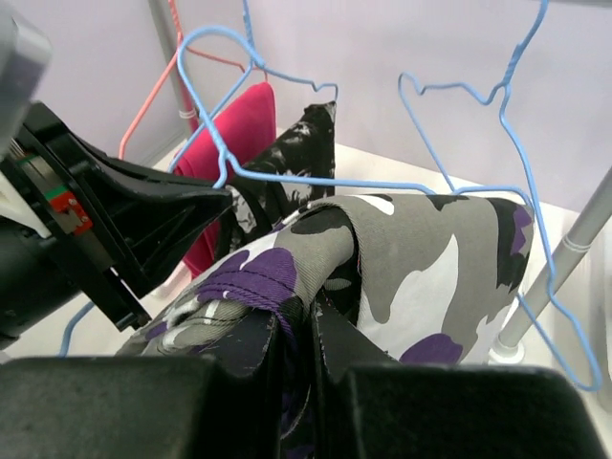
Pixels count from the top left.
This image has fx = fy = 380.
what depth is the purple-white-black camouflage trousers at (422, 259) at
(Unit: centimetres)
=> About 16.4 cm.
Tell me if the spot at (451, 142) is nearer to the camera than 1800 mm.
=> Yes.
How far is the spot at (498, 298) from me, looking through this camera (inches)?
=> The camera is 8.7 in from the spot at (498, 298).
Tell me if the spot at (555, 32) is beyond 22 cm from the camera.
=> Yes.
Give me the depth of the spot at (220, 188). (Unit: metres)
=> Looks like 0.240 m.
